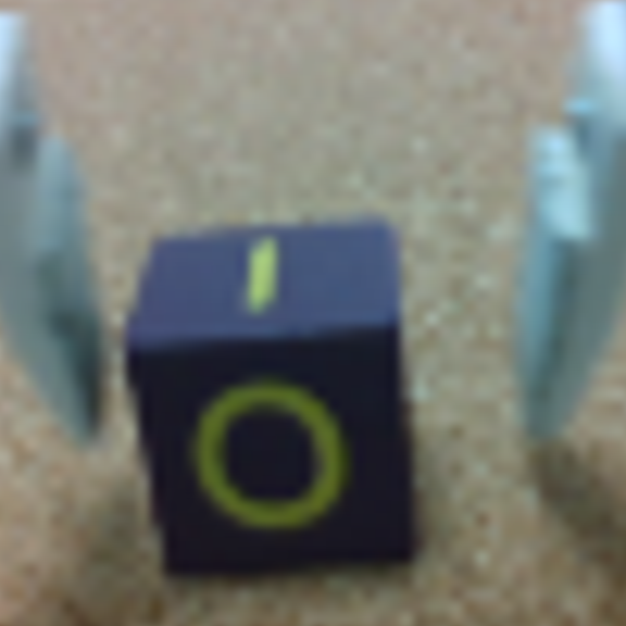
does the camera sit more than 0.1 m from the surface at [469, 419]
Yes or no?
yes
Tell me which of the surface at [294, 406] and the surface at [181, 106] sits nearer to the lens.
the surface at [294, 406]
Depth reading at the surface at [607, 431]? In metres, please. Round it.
0.19 m
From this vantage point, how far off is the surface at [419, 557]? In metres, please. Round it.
0.17 m
